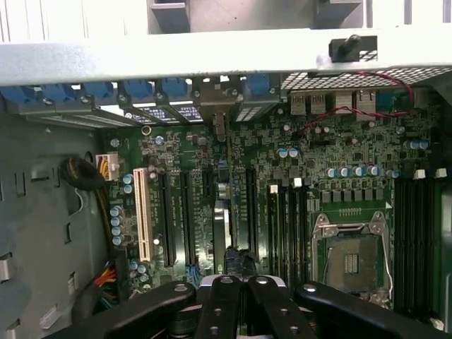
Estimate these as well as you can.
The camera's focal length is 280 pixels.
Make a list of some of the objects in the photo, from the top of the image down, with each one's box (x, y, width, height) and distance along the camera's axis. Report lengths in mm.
red wire: [299, 72, 115, 63], 265 mm
blue plastic clip: [246, 73, 24, 22], 141 mm
blue plastic clip: [162, 78, 26, 19], 139 mm
blue plastic clip: [124, 80, 29, 19], 139 mm
blue plastic clip: [83, 82, 31, 16], 139 mm
blue plastic clip: [41, 84, 35, 18], 138 mm
blue plastic clip: [0, 86, 37, 18], 139 mm
green computer motherboard: [101, 105, 338, 203], 267 mm
blue capacitor: [419, 140, 10, 10], 257 mm
blue capacitor: [278, 148, 11, 10], 257 mm
blue capacitor: [367, 165, 12, 11], 258 mm
white PCI slot: [133, 168, 20, 93], 250 mm
black RAM slot: [246, 168, 12, 91], 262 mm
black RAM slot: [180, 172, 16, 93], 261 mm
black RAM slot: [159, 174, 17, 93], 260 mm
blue capacitor: [123, 174, 10, 11], 255 mm
blue capacitor: [124, 185, 9, 9], 256 mm
blue capacitor: [111, 227, 10, 9], 257 mm
blue capacitor: [112, 236, 10, 10], 258 mm
blue capacitor: [129, 261, 9, 9], 261 mm

